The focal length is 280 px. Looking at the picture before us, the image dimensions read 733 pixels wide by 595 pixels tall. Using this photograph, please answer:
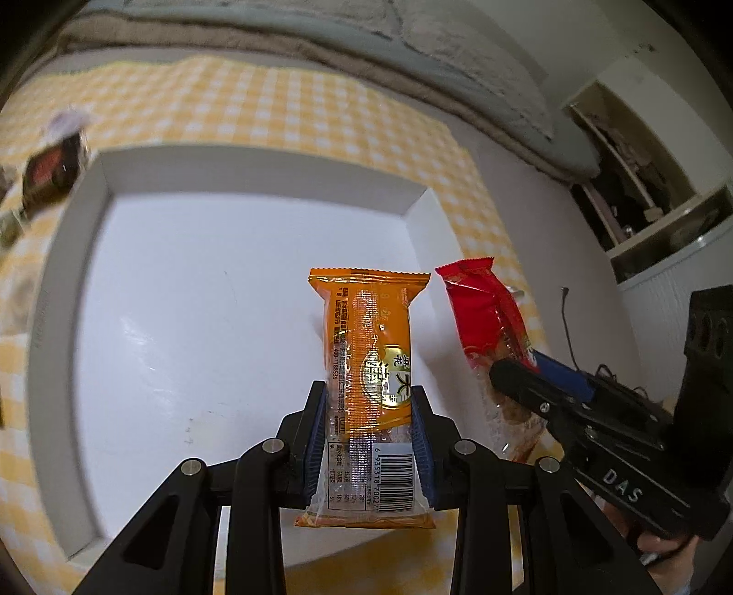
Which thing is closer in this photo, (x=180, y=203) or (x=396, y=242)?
(x=180, y=203)

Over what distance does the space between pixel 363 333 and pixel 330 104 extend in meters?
0.269

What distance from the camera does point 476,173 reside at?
320 millimetres

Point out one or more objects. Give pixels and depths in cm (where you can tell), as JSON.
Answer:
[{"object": "shallow white tray", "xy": [68, 256]}, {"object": "yellow-and-white checked cloth", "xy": [283, 110], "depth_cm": 21.5}, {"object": "orange snack packet", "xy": [371, 362], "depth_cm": 10.3}]

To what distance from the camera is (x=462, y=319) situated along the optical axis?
14.8 cm

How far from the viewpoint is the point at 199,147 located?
0.112 metres

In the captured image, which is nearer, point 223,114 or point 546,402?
point 546,402

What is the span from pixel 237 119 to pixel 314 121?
0.072m

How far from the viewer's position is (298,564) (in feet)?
0.340

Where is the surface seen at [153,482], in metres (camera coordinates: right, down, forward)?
(-0.094, 0.072, 0.090)

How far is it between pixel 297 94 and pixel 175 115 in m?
0.126

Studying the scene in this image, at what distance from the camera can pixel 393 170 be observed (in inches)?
9.65

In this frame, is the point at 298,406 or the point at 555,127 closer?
the point at 298,406

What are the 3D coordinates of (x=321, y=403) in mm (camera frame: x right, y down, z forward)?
(-15, 28, 94)

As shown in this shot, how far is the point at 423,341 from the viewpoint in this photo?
18.7cm

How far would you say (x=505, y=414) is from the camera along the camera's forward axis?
140mm

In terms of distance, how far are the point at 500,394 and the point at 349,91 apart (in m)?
0.345

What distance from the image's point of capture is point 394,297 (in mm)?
114
